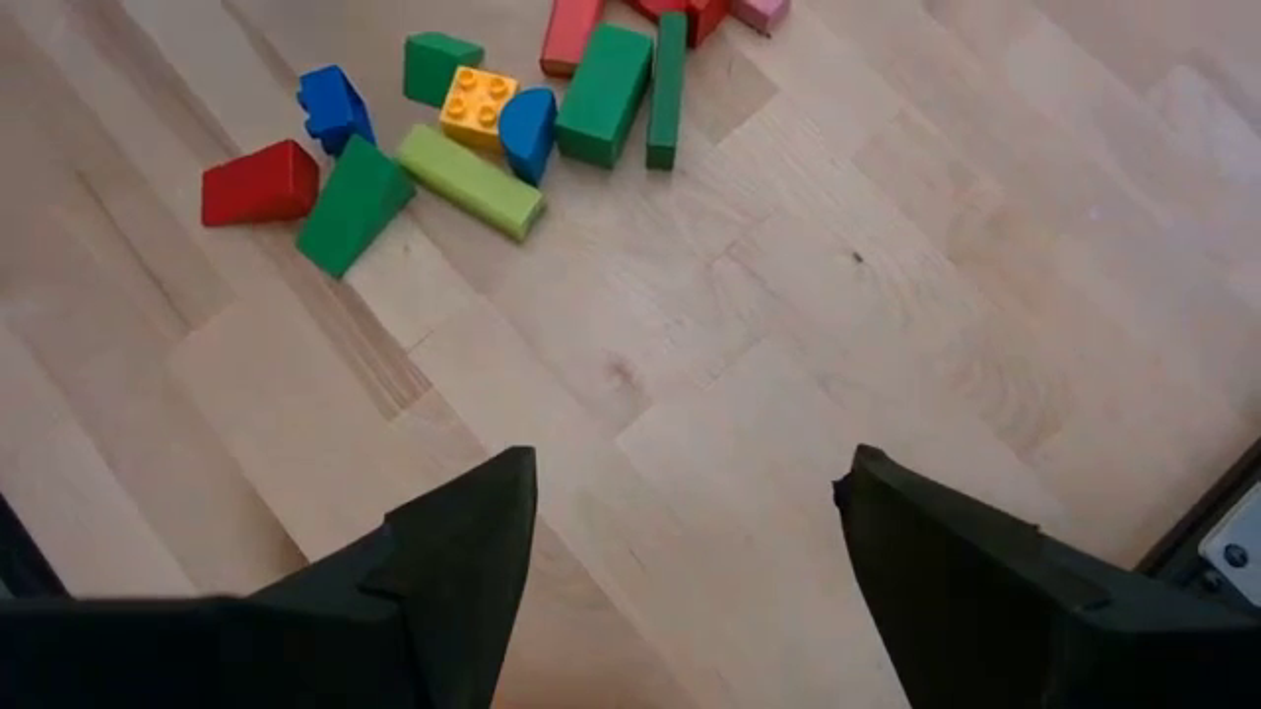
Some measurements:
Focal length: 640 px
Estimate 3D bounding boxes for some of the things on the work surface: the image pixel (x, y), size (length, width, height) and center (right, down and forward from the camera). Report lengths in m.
1. blue toy brick: [527, 125]; [0.041, 0.023, 0.028]; [-0.050, -0.107, 0.317] m
2. red wooden block: [278, 182]; [0.062, 0.035, 0.023]; [-0.184, -0.081, 0.315] m
3. green rectangular block: [605, 93]; [0.065, 0.034, 0.029]; [-0.011, -0.124, 0.319] m
4. blue toy brick: [335, 111]; [0.034, 0.027, 0.027]; [-0.147, -0.121, 0.320] m
5. green rectangular block: [363, 192]; [0.061, 0.036, 0.020]; [-0.136, -0.070, 0.314] m
6. orange toy brick: [473, 105]; [0.036, 0.030, 0.024]; [-0.075, -0.121, 0.321] m
7. green rectangular block: [670, 54]; [0.076, 0.016, 0.023]; [0.019, -0.132, 0.323] m
8. green rectangular block: [432, 60]; [0.041, 0.028, 0.020]; [-0.099, -0.150, 0.329] m

